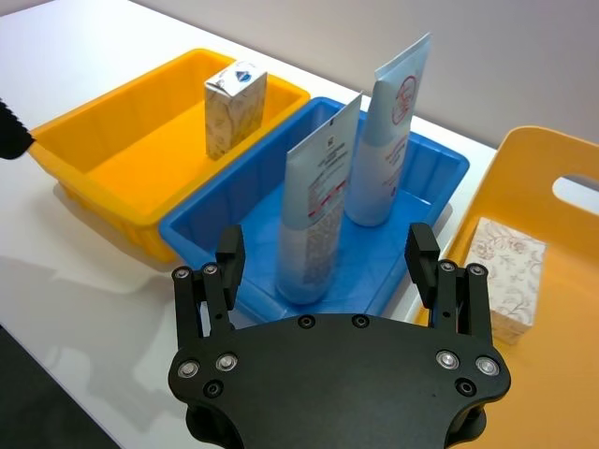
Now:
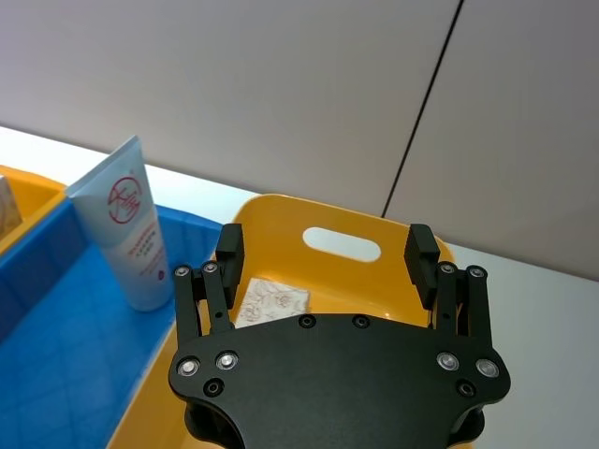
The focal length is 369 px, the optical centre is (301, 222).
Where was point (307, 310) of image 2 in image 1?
[541, 262]
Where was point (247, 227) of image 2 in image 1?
[498, 158]
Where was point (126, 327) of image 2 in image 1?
[344, 238]
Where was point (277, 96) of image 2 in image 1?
[555, 16]
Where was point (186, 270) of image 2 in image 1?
on the gripper
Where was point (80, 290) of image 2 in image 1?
hidden
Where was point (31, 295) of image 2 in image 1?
[267, 189]
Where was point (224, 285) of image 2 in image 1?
on the gripper
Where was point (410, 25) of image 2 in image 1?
out of view
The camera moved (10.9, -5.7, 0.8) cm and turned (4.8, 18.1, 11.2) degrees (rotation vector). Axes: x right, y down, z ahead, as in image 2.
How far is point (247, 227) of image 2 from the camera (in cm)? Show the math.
In image 1: (498, 158)
Lens distortion: small
With the camera's turn undone = (498, 158) rotated by (-4.8, -18.1, -11.2) degrees = (354, 172)
Disparity in x = 354 − 247 = 107 px
Pixels from centre = 354 − 301 = 53 px
Depth = (focal length × move right − pixels from centre × move ahead) / disparity = (369 × 10.9 − 53 × 0.8) / 107 = (4022.1 − 42.4) / 107 = 3979.7 / 107 = 37.2 cm
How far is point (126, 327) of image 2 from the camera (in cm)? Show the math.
In image 1: (344, 238)
Lens distortion: small
With the camera's turn undone = (344, 238) rotated by (-4.8, -18.1, -11.2) degrees = (232, 272)
Disparity in x = 232 − 126 = 106 px
Pixels from centre = 232 − 301 = -69 px
Depth = (focal length × move right − pixels from centre × move ahead) / disparity = (369 × 10.9 − (-69) × 0.8) / 106 = (4022.1 − (-55.2)) / 106 = 4077.3 / 106 = 38.5 cm
